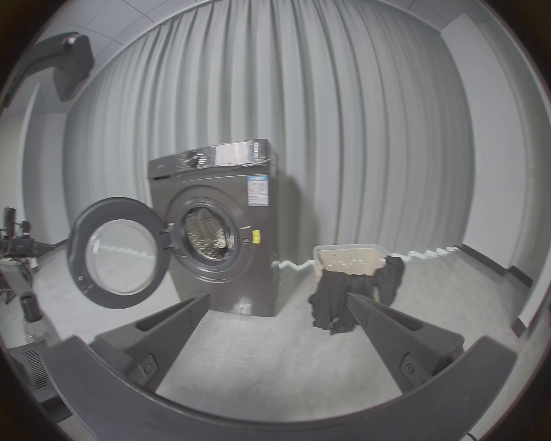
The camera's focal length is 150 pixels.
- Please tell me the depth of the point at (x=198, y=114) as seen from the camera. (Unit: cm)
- 91.5 centimeters
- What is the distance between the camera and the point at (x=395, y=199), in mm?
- 1000 millimeters
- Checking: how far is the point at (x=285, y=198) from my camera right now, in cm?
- 110.0 centimeters
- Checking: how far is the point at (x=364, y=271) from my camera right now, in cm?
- 77.5 centimeters
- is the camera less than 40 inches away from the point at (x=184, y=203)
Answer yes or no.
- Yes
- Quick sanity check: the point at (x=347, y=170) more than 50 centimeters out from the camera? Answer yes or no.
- Yes
